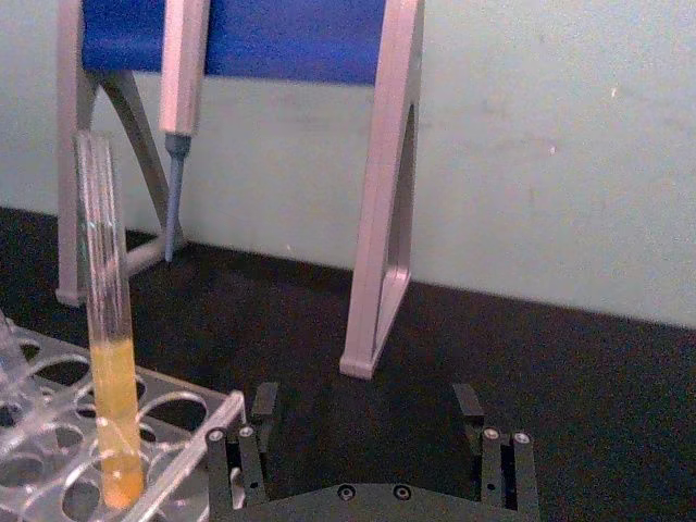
The camera depth at the spot at pixel 555,148 is 0.385 metres.
The distance between the lens and the spot at pixel 516,231 is 0.425 metres.
The z-distance from the camera to the spot at pixel 607,251 is 0.406 metres.
As far as I can tell, the spot at pixel 469,337 is 0.378 metres from the camera.
The camera depth at the spot at pixel 37,38 is 0.504 metres.
The distance from the camera to the spot at pixel 636,413 is 0.301 metres.
The estimated depth of the spot at pixel 447,148 from the camera is 0.413 metres.
